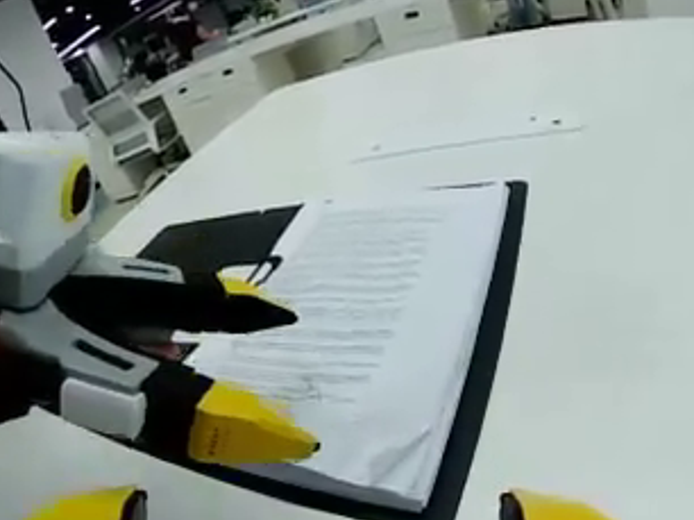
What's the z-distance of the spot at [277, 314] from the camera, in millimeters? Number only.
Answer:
266
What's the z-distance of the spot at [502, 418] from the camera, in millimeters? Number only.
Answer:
235
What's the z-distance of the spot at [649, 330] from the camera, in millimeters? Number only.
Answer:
241
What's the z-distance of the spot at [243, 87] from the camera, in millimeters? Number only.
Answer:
2611
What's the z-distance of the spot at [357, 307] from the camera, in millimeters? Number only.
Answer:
337
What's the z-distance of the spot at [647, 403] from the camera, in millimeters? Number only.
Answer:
206
